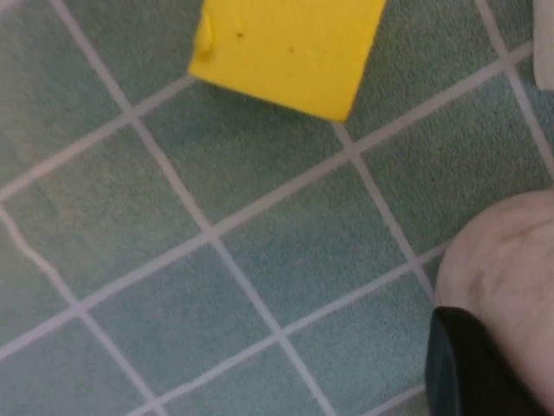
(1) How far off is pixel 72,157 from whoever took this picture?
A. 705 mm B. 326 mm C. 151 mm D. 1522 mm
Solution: C
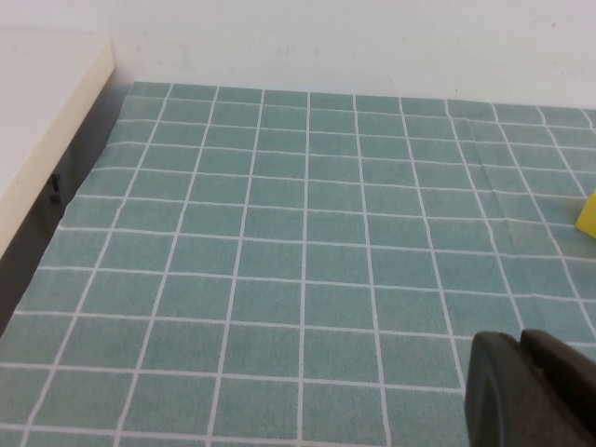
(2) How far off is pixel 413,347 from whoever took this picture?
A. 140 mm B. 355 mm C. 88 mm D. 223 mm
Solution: B
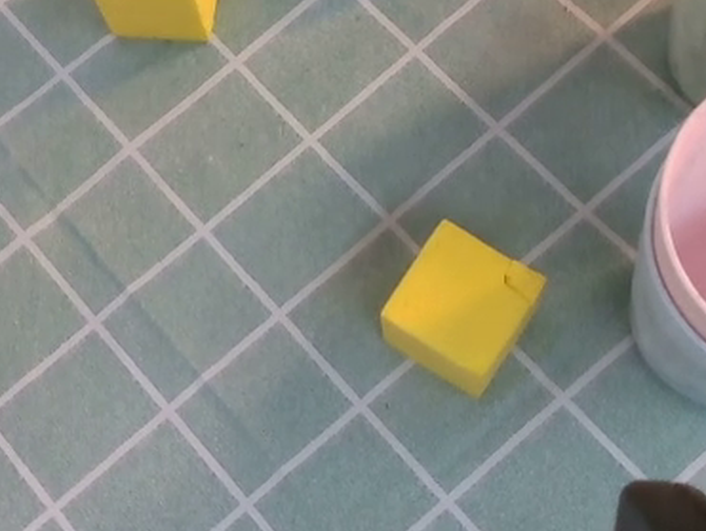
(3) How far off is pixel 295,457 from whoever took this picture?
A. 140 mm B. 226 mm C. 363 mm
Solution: C
